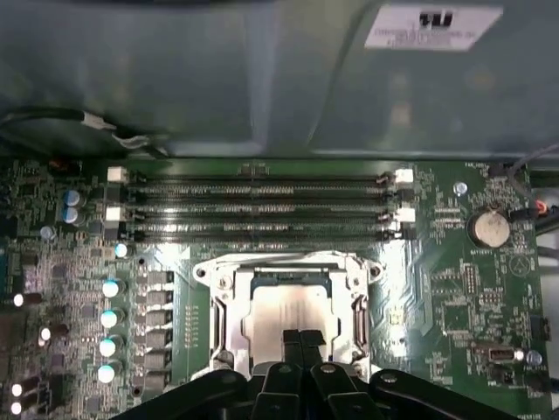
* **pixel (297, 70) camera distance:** 10.9 cm.
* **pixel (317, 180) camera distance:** 19.3 cm.
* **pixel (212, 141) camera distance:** 18.0 cm.
